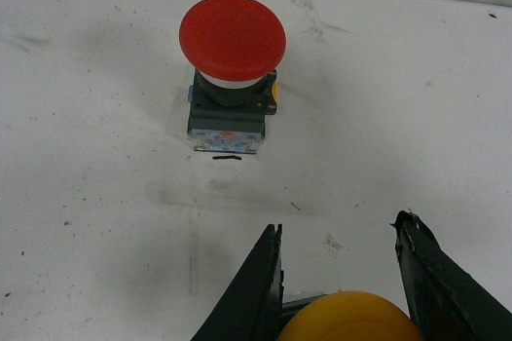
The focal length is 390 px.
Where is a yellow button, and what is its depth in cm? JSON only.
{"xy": [348, 333], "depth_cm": 7.2}
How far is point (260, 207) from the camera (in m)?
0.189
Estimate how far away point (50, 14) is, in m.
0.215
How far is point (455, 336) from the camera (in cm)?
7.2
